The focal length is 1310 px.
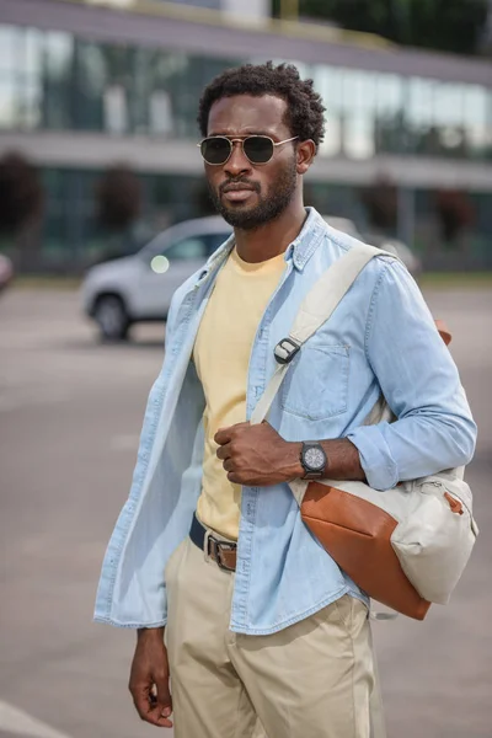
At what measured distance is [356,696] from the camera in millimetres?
2672

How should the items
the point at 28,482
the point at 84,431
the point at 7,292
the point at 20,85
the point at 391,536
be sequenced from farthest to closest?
the point at 20,85
the point at 7,292
the point at 84,431
the point at 28,482
the point at 391,536

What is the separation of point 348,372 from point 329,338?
0.26 feet

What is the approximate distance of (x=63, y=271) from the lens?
53.1 metres

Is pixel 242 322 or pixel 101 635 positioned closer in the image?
pixel 242 322

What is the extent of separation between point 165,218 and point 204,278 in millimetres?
52685

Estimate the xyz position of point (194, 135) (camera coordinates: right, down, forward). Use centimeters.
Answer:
(-220, -1004, 5650)

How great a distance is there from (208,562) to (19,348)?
17807mm

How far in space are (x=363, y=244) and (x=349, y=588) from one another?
72 centimetres

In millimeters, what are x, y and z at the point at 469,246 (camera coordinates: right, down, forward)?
(11575, -6346, 68000)

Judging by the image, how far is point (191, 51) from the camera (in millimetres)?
56500

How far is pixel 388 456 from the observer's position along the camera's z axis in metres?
2.62

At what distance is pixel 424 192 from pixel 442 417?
64.9 meters

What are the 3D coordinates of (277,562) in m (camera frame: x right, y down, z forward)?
(0.06, 0.40, 2.71)

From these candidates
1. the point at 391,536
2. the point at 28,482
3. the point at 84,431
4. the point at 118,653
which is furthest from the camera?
the point at 84,431

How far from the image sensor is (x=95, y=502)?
8750mm

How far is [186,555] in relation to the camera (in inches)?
115

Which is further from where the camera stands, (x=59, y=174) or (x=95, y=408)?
(x=59, y=174)

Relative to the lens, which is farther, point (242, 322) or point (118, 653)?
point (118, 653)

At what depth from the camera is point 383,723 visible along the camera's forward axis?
280 centimetres

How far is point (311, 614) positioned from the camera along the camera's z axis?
104 inches

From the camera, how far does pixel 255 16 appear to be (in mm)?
69312

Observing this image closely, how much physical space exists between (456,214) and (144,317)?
148 ft
